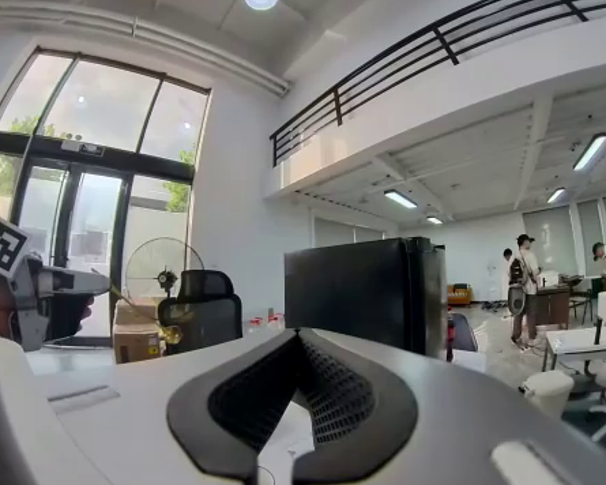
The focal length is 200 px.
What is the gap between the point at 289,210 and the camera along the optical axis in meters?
3.80

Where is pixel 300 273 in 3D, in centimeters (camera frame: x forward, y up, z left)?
(54.9, -8.3, 0.7)

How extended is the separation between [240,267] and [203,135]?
2.21 metres

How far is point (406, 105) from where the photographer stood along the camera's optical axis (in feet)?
5.19

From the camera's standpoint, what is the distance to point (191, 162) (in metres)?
2.89

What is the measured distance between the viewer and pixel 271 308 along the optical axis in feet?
10.96

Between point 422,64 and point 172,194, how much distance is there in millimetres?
3680

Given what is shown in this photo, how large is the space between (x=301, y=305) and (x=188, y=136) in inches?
140.59

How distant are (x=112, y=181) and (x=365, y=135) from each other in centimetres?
338.9

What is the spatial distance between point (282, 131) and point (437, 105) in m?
2.74

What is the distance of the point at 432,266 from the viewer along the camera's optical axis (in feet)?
1.31

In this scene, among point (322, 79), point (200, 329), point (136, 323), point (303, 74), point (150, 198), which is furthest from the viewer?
point (303, 74)

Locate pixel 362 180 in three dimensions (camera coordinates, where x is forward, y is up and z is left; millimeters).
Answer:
(3256, 1031, -1007)

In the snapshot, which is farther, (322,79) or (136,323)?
(322,79)

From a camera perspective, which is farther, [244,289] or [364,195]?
[364,195]

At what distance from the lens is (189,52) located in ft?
7.98

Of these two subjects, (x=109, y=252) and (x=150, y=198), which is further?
(x=150, y=198)

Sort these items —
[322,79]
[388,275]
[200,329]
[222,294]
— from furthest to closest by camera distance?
[322,79] > [222,294] > [200,329] > [388,275]

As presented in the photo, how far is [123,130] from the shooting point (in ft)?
7.24

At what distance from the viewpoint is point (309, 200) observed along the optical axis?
4069 mm

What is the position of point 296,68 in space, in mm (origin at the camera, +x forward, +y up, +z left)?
(3136, 3295, 122)

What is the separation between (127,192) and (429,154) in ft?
13.83

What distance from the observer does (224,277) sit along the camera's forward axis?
3.730ft
